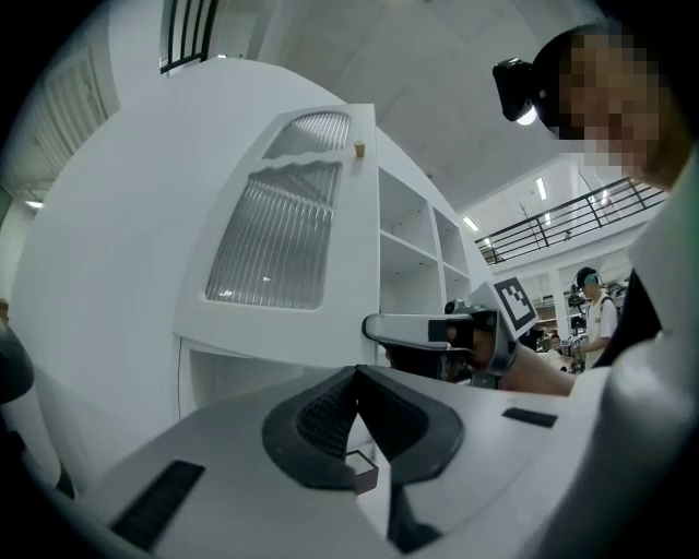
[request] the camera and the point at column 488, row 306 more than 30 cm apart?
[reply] no
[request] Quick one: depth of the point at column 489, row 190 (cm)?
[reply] Somewhere near 400.8 cm.
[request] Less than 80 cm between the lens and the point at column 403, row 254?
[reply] yes
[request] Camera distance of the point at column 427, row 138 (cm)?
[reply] Depth: 330.8 cm.
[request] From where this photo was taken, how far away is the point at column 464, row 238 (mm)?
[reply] The depth is 1512 mm.
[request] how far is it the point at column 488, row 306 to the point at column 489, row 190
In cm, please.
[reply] Straight line: 647.1 cm.
